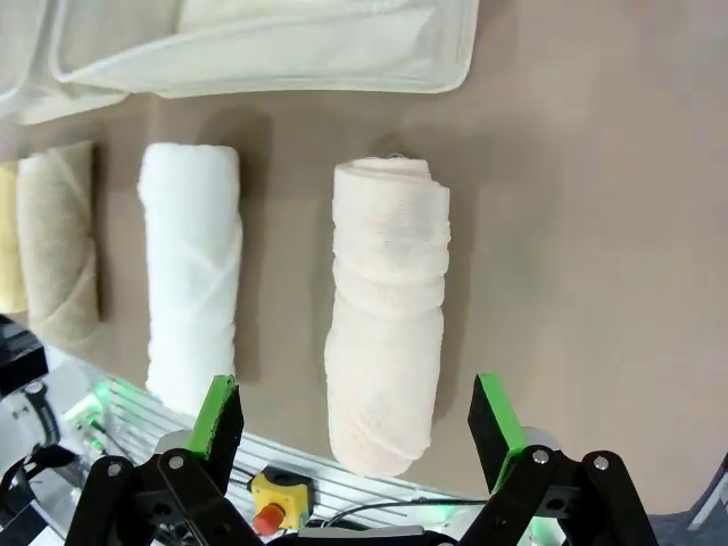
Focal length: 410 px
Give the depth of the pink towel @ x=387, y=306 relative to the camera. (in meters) Approx. 0.236 m
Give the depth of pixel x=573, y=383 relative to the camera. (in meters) Approx. 0.277 m
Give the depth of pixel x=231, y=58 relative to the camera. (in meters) Approx. 0.209 m
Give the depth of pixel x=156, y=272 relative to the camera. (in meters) Approx. 0.286 m
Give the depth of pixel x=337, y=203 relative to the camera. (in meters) Approx. 0.239 m
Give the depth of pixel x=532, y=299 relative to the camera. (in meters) Approx. 0.273 m
